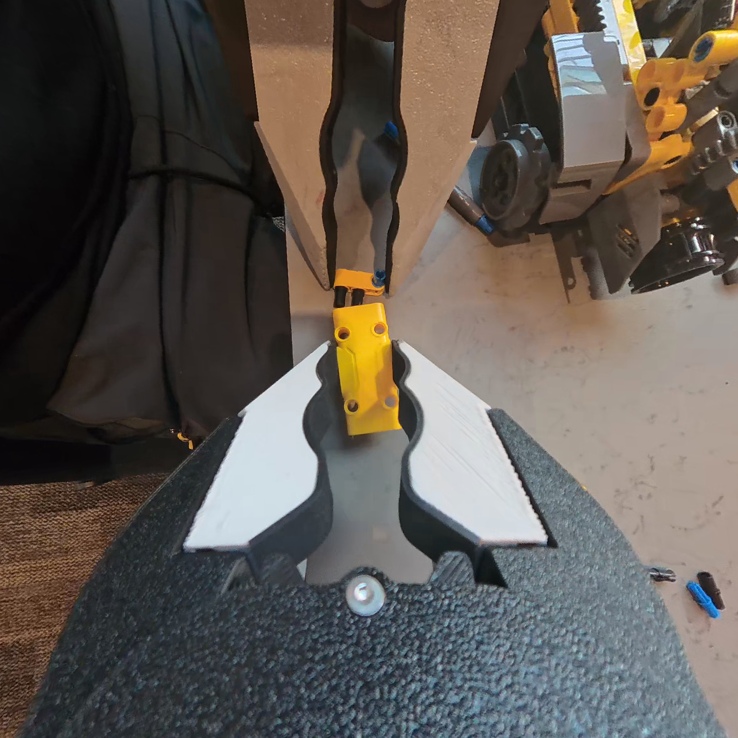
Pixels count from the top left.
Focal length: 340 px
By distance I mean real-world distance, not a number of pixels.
The distance from point (x=234, y=386) to point (x=296, y=545) is 22.8 centimetres.
Checking point (x=188, y=44) against point (x=540, y=364), the one with less depth is point (x=540, y=364).
In the depth comparison of point (x=296, y=545) and point (x=53, y=400), the closer one is point (x=296, y=545).
In camera coordinates, point (x=705, y=57) has a depth of 10.3 centimetres.
